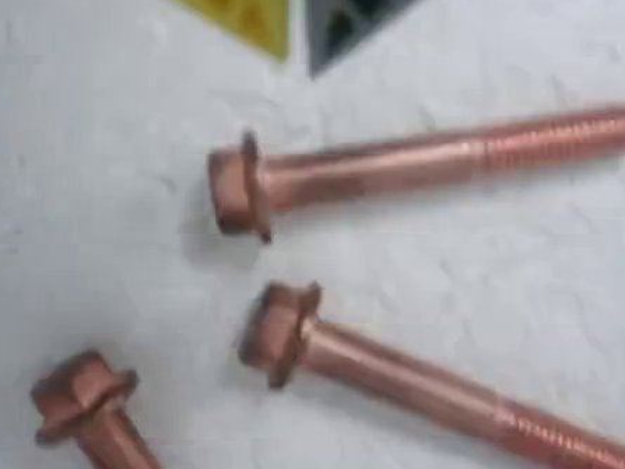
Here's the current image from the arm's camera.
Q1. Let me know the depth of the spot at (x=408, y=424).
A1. 22.4 centimetres

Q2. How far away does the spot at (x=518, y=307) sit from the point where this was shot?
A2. 22.4 centimetres

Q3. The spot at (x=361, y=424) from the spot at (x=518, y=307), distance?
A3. 6.7 centimetres

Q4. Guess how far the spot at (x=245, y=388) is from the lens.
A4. 22.4 centimetres

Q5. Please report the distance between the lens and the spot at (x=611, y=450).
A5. 21.1 centimetres

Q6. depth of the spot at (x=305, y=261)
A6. 22.3 centimetres

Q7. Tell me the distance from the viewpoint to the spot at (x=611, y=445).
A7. 21.2 centimetres

